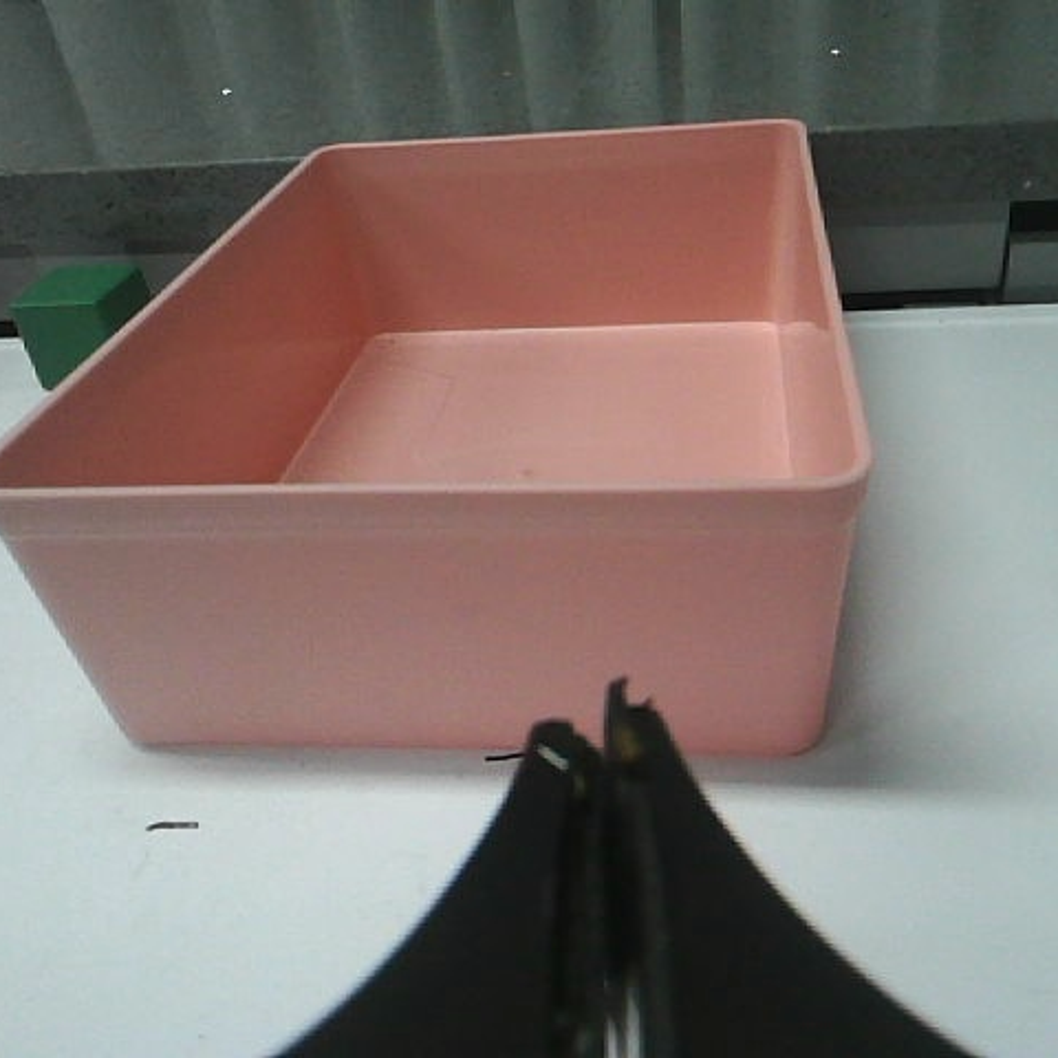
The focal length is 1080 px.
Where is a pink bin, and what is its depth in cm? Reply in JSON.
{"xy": [433, 594], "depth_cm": 29.2}
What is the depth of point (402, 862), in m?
0.303
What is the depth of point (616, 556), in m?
0.277
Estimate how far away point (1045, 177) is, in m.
0.525
